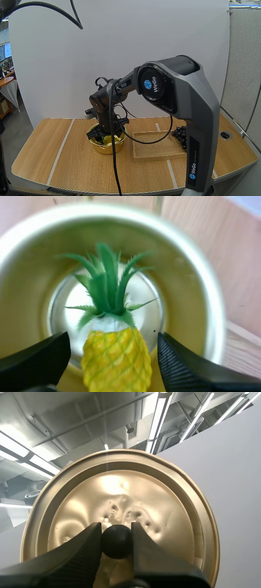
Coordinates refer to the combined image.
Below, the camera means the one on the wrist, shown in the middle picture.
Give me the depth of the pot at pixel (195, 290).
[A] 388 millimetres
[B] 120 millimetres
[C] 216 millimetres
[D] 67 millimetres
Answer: [B] 120 millimetres
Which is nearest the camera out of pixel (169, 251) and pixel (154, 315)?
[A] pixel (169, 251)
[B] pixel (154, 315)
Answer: [A] pixel (169, 251)
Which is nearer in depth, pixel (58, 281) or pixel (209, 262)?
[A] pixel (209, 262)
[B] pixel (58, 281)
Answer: [B] pixel (58, 281)
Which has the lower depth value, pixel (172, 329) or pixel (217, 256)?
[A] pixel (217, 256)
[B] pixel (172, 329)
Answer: [B] pixel (172, 329)
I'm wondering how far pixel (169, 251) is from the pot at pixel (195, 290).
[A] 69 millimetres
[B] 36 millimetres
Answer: [B] 36 millimetres
